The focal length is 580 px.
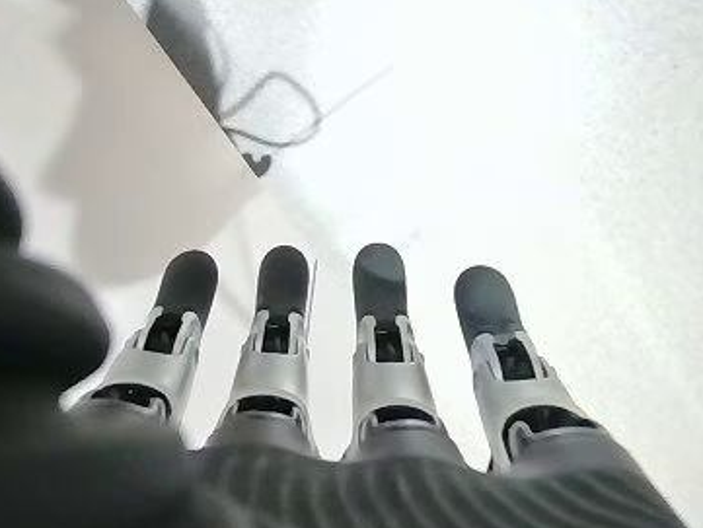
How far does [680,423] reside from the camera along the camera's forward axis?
0.648 meters

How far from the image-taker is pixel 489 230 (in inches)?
23.17

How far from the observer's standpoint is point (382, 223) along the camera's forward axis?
579mm

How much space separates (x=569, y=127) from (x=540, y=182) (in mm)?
55

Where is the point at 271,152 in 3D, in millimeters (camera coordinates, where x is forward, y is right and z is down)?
(556, -79, -109)

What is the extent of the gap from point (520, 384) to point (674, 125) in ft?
1.875

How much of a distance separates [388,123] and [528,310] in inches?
9.31

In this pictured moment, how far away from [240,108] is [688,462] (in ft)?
1.962

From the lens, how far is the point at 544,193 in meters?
0.585

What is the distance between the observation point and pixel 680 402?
643 mm

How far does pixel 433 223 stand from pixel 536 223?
0.326ft

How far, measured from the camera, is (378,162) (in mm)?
566

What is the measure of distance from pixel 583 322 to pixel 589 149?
0.171m

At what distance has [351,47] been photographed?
54.3cm

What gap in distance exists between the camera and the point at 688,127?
0.582 m

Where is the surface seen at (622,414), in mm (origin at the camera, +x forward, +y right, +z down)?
(641, 280, 157)

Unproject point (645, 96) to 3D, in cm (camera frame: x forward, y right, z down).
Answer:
(57.3, 26.7, -15.5)

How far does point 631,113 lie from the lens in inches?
22.65
